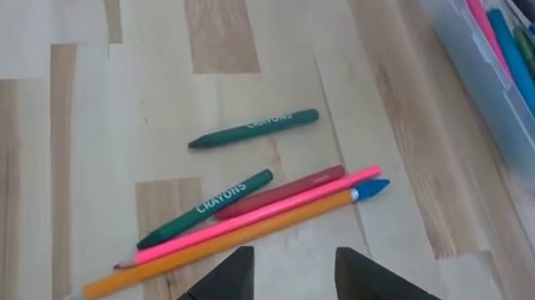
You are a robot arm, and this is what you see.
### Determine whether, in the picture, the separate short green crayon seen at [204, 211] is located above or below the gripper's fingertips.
The separate short green crayon seen at [204, 211] appears above the gripper's fingertips in the picture.

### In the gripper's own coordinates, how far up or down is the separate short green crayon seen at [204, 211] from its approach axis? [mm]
The up/down offset of the separate short green crayon seen at [204, 211] from the tool axis, in the gripper's frame, is 25 millimeters down.

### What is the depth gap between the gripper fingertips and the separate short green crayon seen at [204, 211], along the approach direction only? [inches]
About 3.8 inches, forward only.

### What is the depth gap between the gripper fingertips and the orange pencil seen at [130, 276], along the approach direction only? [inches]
About 2.7 inches, forward only.

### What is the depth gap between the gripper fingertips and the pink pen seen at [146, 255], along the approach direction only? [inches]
About 3.0 inches, forward only.

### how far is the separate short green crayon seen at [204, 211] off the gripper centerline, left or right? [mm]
Roughly 42 millimeters left for the separate short green crayon seen at [204, 211].

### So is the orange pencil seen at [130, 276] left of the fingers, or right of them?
For the orange pencil seen at [130, 276], it's left.

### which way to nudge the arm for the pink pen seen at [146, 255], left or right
I'd say left.

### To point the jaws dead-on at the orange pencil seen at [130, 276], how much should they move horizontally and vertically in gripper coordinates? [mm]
To center the orange pencil seen at [130, 276] on the tool axis, the gripper moves 78 millimeters left and 50 millimeters down.

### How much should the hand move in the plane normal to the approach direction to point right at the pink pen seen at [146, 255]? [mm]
The sideways and vertical offset from the gripper's axis to the pink pen seen at [146, 255] is 71 millimeters left and 41 millimeters down.

